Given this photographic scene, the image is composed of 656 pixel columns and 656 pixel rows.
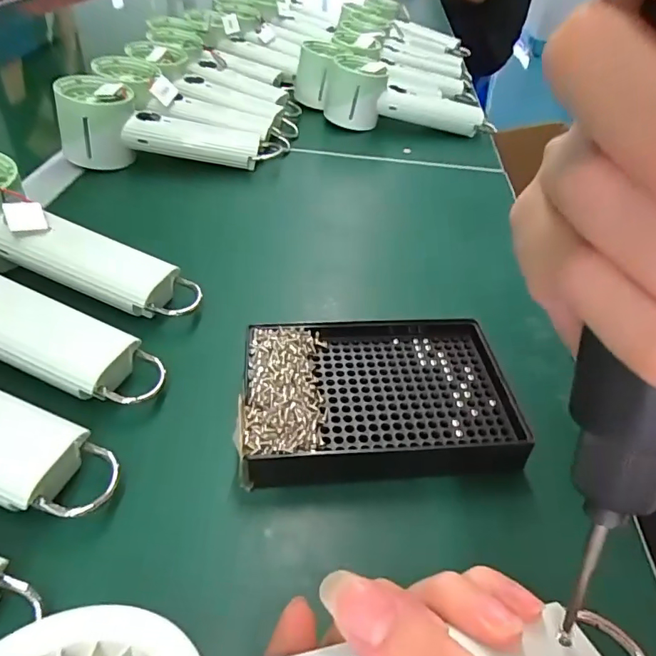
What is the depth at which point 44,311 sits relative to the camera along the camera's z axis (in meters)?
0.27

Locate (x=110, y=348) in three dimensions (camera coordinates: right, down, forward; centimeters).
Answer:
(-11.5, 1.1, 26.3)

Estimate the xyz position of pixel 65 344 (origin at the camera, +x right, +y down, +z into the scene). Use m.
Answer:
(-0.137, 0.009, 0.259)

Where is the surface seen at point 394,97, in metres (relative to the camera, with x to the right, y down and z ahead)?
(0.074, -0.255, 0.549)

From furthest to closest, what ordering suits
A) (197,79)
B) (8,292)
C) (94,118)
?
(197,79) → (94,118) → (8,292)

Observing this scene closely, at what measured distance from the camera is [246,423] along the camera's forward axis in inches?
9.25

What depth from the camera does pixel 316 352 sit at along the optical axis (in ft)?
0.94

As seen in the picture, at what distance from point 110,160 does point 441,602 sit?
1.449 feet

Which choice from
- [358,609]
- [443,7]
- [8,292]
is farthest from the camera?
[443,7]

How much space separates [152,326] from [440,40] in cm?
71.5

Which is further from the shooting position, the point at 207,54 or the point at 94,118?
the point at 207,54

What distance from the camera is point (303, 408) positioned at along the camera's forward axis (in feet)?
0.80

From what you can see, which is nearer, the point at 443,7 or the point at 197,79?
the point at 197,79

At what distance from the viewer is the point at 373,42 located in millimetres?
620

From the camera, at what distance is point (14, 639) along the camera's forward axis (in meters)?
0.13

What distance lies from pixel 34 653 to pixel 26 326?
0.18 metres

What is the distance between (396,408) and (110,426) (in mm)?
147

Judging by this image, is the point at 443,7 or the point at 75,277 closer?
the point at 75,277

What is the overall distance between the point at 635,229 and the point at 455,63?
72.5 cm

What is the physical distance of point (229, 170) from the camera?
472mm

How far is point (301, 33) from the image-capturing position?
75.9 cm

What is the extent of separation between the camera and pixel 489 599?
15.6cm

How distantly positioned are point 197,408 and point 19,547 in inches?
4.04
